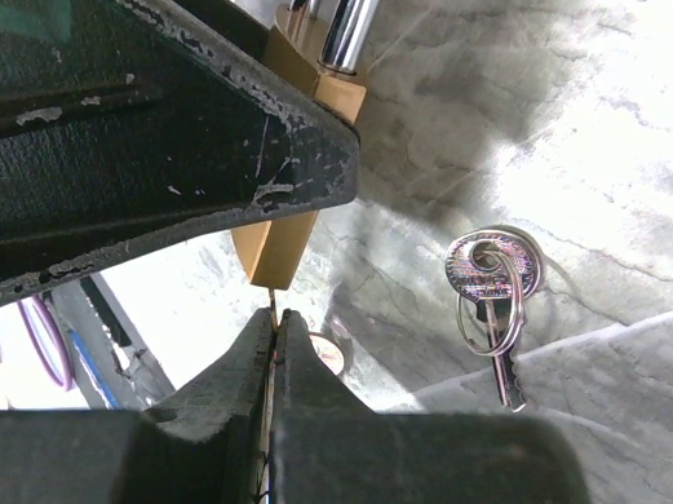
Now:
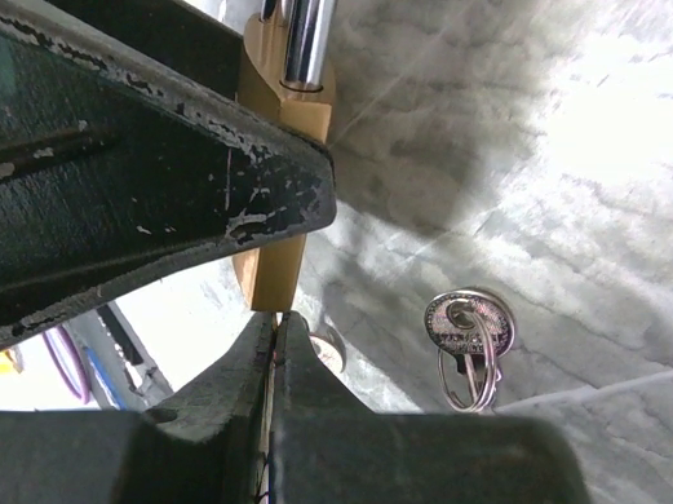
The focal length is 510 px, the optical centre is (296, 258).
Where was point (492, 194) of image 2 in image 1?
[523, 126]
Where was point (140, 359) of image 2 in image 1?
[128, 341]
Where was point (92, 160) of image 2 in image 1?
moved
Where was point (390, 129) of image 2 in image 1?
[416, 67]
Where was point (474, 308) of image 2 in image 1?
[499, 248]
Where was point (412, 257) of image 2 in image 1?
[432, 202]
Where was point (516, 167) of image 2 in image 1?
[550, 95]
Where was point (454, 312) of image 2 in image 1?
[476, 254]
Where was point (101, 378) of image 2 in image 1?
[86, 362]
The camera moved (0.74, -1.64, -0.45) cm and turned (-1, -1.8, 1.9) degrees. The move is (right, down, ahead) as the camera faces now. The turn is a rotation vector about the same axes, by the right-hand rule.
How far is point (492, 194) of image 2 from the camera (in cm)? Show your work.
In image 1: (523, 126)
Lens distortion: small
With the camera's turn undone = (523, 126) rotated by (1, 1.8, -1.9) degrees = (539, 107)
Shift in y = 107 - 194 = -87 px
Pixels from centre = 107 - 258 = -151 px
Depth = (focal length * move down - pixels from centre * move ahead) / shift = (510 * (-1.64) - (-151) * (-0.45)) / (-87) = (-836.4 - 67.95) / (-87) = -904.35 / (-87) = 10.4 cm
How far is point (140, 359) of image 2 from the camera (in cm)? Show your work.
In image 1: (128, 341)
Lens distortion: small
With the camera's turn undone = (128, 341) rotated by (1, 1.8, -1.9) degrees = (149, 336)
Shift in y = 336 - 359 = -23 px
Pixels from centre = 336 - 258 = 78 px
Depth = (focal length * move down - pixels from centre * move ahead) / shift = (510 * (-1.64) - 78 * (-0.45)) / (-23) = (-836.4 - (-35.1)) / (-23) = -801.3 / (-23) = 34.8 cm
